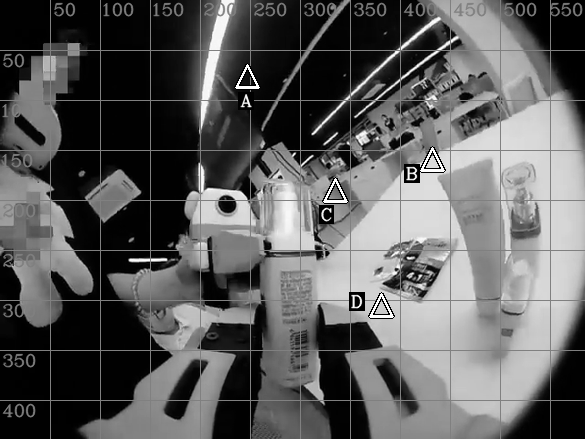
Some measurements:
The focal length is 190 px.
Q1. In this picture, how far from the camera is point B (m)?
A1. 0.82 meters

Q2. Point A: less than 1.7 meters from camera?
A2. no

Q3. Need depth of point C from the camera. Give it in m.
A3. 3.86 meters

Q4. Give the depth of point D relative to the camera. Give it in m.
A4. 0.30 meters

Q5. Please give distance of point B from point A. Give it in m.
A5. 2.63 meters

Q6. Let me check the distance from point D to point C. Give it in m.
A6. 3.71 meters

